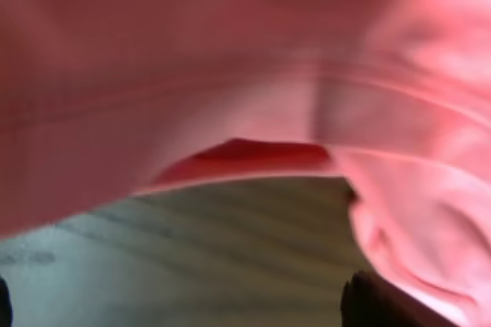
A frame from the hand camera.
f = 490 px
How far do the arm's fingertips sit from the pink cloth @ (60, 20)? Roughly is fine. Say it as you would aloud. Answer: Seven centimetres
